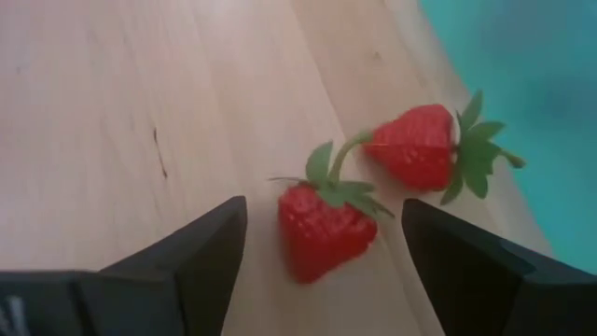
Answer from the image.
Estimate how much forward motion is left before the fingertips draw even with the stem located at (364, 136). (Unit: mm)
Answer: 30 mm.
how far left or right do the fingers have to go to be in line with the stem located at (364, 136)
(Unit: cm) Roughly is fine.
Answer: 2 cm right.
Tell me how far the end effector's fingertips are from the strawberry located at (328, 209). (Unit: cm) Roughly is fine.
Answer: 2 cm.
